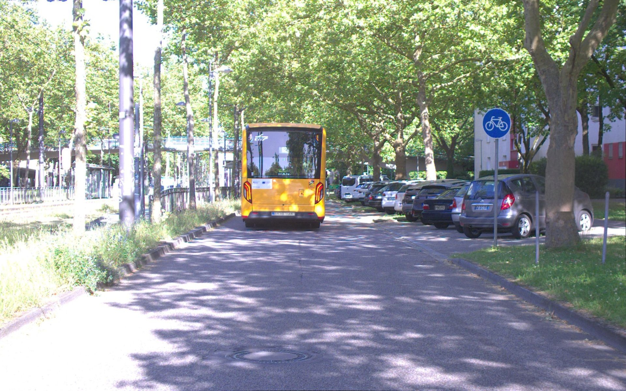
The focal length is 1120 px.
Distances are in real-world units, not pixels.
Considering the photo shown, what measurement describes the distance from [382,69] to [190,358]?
47.9 meters

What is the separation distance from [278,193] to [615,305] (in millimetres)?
21903

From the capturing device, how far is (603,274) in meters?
14.5

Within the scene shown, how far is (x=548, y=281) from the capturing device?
46.9ft

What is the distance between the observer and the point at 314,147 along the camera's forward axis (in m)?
33.0

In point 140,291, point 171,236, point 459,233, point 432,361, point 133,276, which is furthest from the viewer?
point 459,233

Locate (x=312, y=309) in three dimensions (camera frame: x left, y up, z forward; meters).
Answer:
(-0.01, -1.35, 12.88)

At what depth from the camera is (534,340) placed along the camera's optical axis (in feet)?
34.4

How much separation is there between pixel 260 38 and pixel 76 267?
37608 millimetres

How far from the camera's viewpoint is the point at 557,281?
46.1 ft

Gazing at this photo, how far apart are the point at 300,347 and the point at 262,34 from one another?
111ft

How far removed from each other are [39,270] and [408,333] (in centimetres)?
461

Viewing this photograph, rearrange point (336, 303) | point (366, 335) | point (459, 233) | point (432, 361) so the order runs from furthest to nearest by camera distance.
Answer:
point (459, 233) > point (336, 303) > point (366, 335) > point (432, 361)

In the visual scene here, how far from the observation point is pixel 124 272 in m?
15.7

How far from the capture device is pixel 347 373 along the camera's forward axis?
28.3 ft

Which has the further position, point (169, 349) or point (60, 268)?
point (60, 268)

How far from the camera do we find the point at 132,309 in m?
12.7

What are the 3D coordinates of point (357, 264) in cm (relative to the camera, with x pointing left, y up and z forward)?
(-81, -125, 1926)

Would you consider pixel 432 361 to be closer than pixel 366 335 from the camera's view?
Yes

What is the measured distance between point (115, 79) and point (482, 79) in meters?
30.9

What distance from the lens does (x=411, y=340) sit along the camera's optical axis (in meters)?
10.3

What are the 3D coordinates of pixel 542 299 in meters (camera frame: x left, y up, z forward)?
(-2.80, -1.29, 13.49)

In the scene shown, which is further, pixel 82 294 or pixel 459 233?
pixel 459 233
